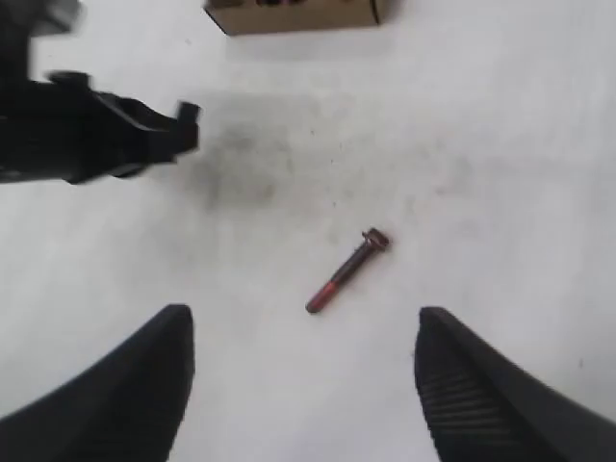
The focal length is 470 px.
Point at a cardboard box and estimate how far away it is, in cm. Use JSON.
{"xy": [290, 14], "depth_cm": 39.7}
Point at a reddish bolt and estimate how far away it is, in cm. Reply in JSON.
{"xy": [346, 270], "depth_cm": 32.4}
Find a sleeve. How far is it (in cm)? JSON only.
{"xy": [188, 126], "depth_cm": 34.9}
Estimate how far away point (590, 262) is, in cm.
28.1
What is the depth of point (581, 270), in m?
0.281
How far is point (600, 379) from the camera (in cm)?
26.0
